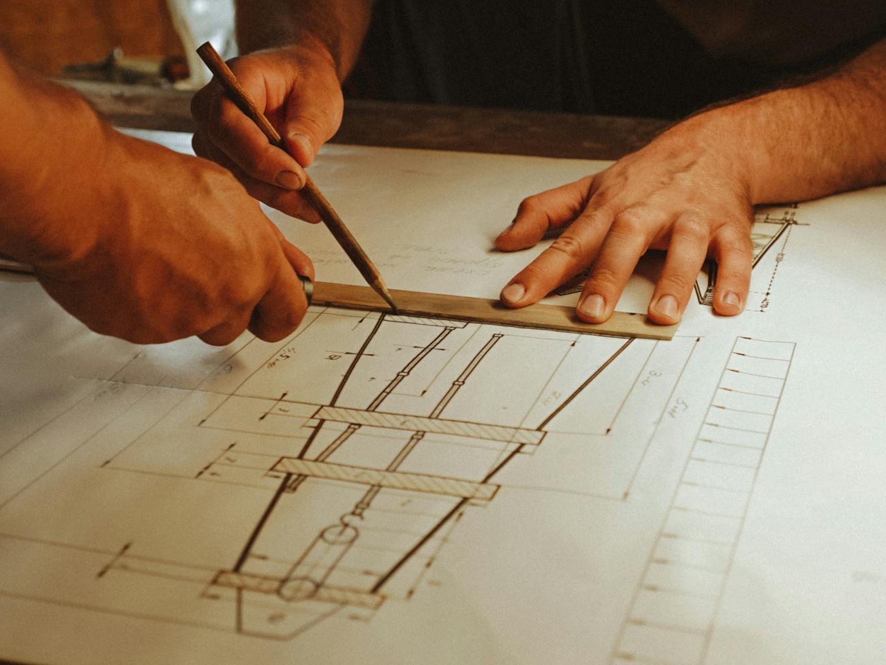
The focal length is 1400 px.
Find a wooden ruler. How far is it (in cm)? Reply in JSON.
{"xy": [450, 308], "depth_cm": 61.8}
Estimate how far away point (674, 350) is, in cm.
58.2
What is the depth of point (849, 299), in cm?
61.1
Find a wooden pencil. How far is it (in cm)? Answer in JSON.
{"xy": [308, 185], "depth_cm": 61.8}
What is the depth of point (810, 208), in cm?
70.8
